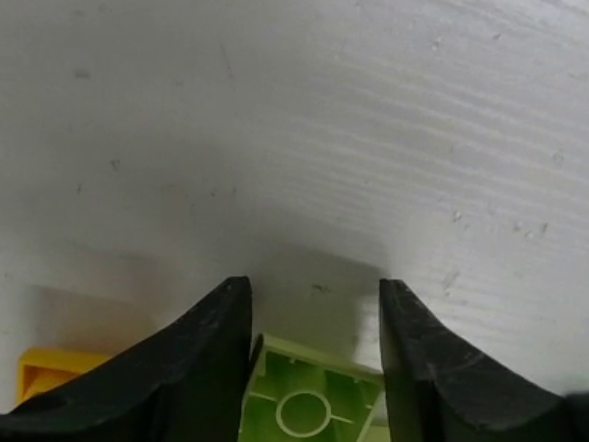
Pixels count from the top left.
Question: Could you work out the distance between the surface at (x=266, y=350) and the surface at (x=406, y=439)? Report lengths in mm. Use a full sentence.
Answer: The 3D distance between the surface at (x=266, y=350) and the surface at (x=406, y=439) comes to 56 millimetres.

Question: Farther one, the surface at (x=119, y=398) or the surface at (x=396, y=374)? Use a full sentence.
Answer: Between the surface at (x=119, y=398) and the surface at (x=396, y=374), the greater distance from the camera belongs to the surface at (x=396, y=374).

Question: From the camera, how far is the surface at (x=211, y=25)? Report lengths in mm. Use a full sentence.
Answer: Looking through the camera, the surface at (x=211, y=25) is about 130 millimetres away.

